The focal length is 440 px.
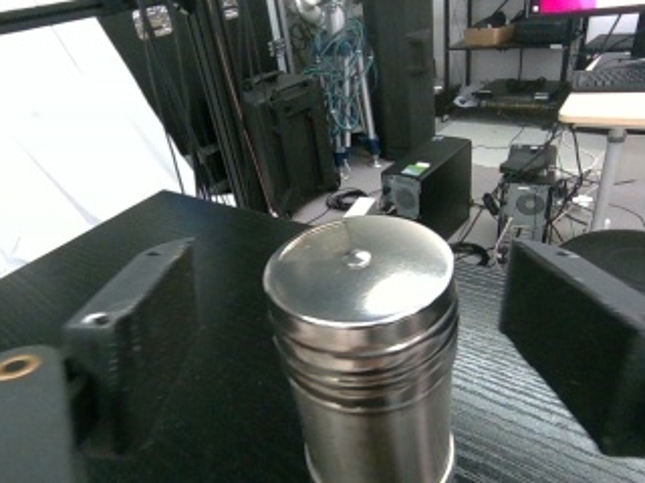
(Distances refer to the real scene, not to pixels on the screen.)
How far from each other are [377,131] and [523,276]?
2.48 m

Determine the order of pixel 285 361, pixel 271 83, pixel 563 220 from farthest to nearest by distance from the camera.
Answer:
pixel 271 83 → pixel 563 220 → pixel 285 361

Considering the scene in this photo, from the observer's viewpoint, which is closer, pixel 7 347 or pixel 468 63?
pixel 7 347

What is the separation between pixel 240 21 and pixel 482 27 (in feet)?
5.00

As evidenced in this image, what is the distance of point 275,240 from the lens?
0.26 m

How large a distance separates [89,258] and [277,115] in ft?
5.51

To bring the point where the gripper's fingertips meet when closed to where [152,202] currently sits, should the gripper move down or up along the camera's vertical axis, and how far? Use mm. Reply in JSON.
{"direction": "up", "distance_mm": 37}

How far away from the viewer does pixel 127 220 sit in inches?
12.37

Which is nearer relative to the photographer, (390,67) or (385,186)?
(385,186)

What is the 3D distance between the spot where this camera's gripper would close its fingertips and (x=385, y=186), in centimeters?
155.3

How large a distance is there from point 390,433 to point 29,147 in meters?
1.78

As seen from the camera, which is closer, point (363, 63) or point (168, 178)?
point (168, 178)

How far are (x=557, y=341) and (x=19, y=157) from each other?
1.79 m

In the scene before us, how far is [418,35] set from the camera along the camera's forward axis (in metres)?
2.17

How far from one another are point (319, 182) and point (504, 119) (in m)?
1.35

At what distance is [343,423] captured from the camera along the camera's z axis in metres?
0.10

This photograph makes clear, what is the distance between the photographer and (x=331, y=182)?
2.28 metres

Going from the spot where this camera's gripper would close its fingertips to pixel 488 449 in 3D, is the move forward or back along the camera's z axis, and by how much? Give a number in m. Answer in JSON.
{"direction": "forward", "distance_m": 0.025}

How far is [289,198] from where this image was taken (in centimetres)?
207.8

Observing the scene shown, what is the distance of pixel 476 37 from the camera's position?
2.66 metres

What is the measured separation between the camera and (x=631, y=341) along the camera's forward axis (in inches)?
2.54

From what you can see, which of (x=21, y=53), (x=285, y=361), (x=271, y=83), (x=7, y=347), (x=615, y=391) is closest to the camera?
(x=615, y=391)

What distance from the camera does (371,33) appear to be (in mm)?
2188

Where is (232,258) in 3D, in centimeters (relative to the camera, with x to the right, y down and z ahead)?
(-5.2, 1.0, 25.0)

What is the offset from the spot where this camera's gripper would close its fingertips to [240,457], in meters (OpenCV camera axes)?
(-0.033, 0.067, 0.034)

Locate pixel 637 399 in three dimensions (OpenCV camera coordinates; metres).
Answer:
(0.047, 0.024, 0.067)

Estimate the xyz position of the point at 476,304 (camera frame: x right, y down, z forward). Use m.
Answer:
(0.068, 0.028, 0.196)
